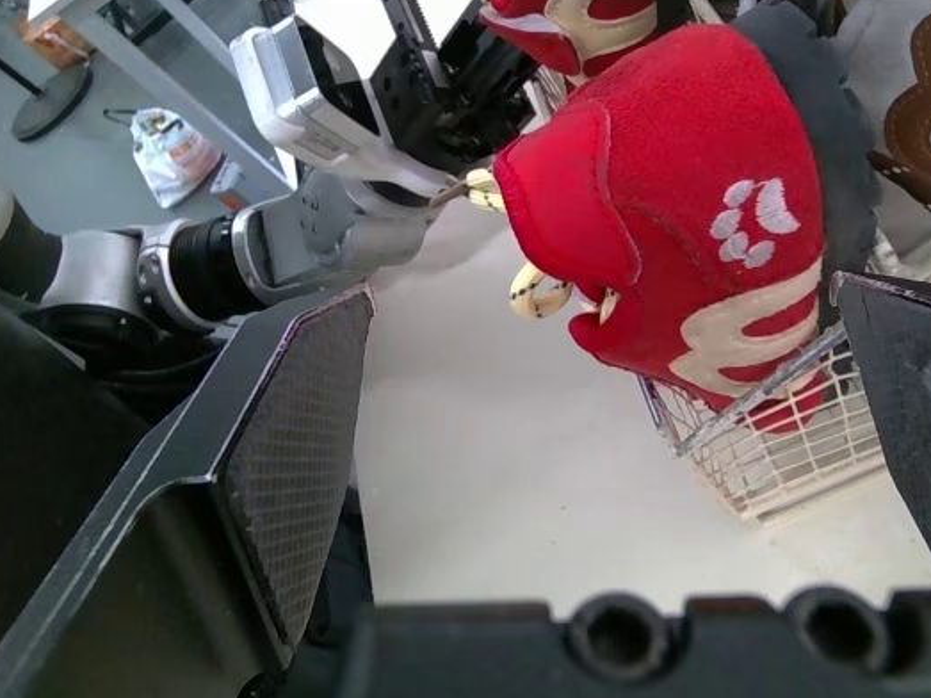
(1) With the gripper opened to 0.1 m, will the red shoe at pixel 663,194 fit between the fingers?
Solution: yes
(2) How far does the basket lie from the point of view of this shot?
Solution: about 0.251 m
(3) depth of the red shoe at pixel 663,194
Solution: about 0.132 m
